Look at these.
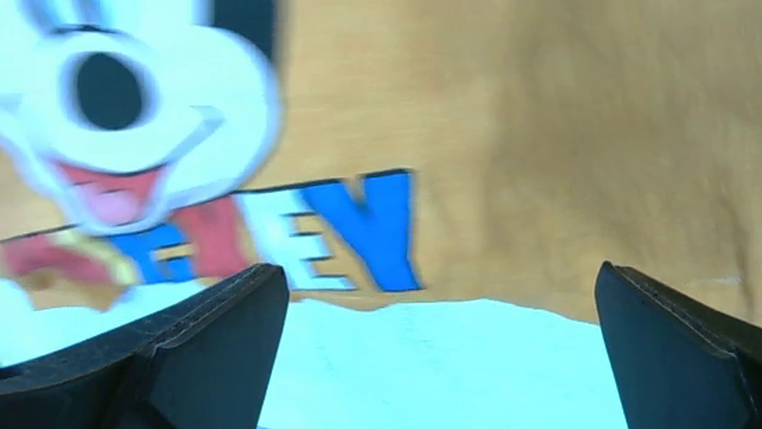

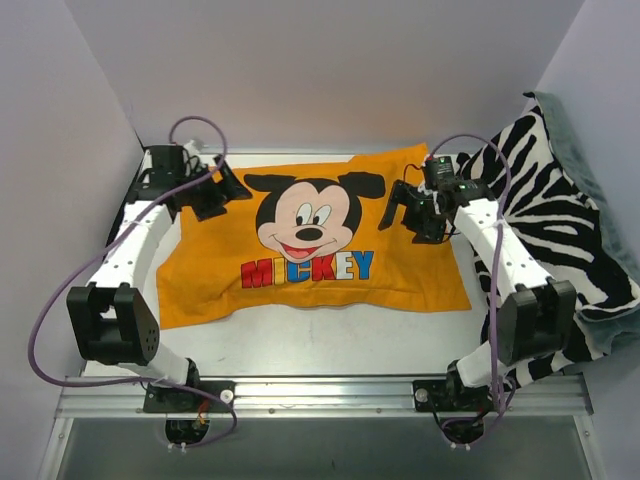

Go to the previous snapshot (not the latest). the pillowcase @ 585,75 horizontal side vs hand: right
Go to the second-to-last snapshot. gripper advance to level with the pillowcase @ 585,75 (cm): 14.1
